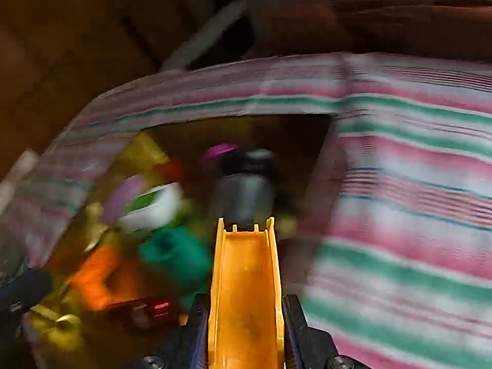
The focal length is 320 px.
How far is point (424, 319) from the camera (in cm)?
17.2
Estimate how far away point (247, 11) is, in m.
0.90
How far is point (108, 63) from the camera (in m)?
1.03
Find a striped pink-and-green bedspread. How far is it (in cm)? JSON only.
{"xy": [488, 251], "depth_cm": 17.4}
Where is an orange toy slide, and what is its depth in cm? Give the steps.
Location: (245, 300)
Opposite edges: (210, 309), (280, 308)
Size in the image = √((280 - 210)² + (309 - 308)²) = 70 px
Actual size ≈ 2.4 cm
Distance = focal length · actual size / size in the image = 320 · 2.4 / 70 = 11.0 cm
